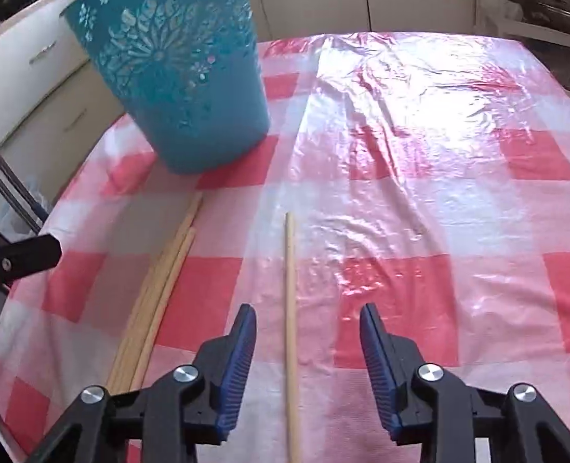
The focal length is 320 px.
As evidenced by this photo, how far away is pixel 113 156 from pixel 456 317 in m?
0.33

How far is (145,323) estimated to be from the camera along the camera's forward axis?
16.2 centimetres

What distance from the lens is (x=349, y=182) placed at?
0.19m

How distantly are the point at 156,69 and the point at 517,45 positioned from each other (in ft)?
1.31

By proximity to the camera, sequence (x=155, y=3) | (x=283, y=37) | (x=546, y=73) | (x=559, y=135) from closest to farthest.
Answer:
(x=155, y=3) < (x=559, y=135) < (x=546, y=73) < (x=283, y=37)

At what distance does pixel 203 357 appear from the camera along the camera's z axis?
0.09 metres

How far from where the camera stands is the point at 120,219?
225 mm

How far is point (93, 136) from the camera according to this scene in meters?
1.16

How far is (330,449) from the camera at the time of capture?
103 mm

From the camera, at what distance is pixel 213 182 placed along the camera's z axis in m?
0.22

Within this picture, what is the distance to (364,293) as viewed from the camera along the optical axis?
144 mm

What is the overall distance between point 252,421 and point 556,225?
18.8cm

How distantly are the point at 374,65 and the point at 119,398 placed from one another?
327 mm

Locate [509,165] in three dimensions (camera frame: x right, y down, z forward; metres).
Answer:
(0.145, -0.044, 0.167)

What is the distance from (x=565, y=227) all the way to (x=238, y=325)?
17.9 centimetres

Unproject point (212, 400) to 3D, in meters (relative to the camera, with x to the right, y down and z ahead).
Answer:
(-0.020, 0.044, 0.075)

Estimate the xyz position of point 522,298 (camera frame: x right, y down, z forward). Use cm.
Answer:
(11.1, 3.1, 11.7)

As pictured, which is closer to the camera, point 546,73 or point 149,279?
point 149,279

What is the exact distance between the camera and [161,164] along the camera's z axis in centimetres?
25.6

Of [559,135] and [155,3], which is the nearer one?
[155,3]

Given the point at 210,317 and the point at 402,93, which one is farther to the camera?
the point at 402,93

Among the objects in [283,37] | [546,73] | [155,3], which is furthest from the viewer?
[283,37]

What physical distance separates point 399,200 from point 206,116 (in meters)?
0.13
